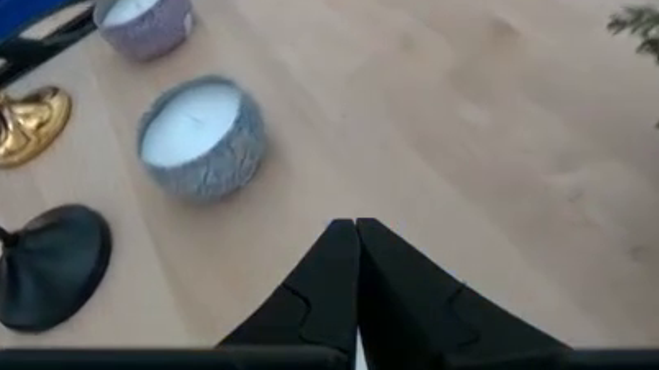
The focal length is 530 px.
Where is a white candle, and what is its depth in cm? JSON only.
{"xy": [190, 123], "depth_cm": 25.8}
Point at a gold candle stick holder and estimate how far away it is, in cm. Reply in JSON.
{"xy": [30, 115], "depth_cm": 34.7}
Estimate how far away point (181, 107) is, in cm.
26.8
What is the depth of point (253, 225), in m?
0.243
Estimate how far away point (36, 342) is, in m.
0.248
